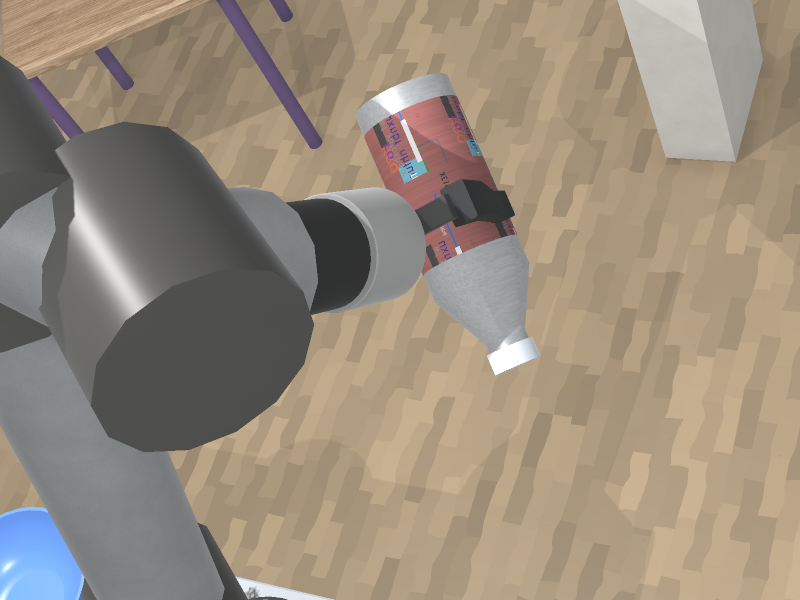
From the camera's point of view, is point (48, 575) more than 530mm away? Return a boolean. Answer: true
What margin of depth does the bottle at (463, 258) have over point (47, 360)? Tell me briefly. Answer: Just about 129mm.
For point (73, 518) and point (160, 434), whose distance to the camera is larger? Tell me briefly. Answer: Point (73, 518) is further.
What is the distance between the camera and point (88, 427)? Tell me briefly. Answer: Looks like 737mm.
What's the 3D distance the bottle at (463, 258) to point (160, 434)? Tell me briefly. Answer: Estimated: 271mm.
Which lies at the greater depth: point (522, 214) or point (625, 1)? Tell me briefly. Answer: It's point (522, 214).
How far off is point (88, 427) from point (47, 360)? Tell me briefly. Answer: Looks like 61mm.
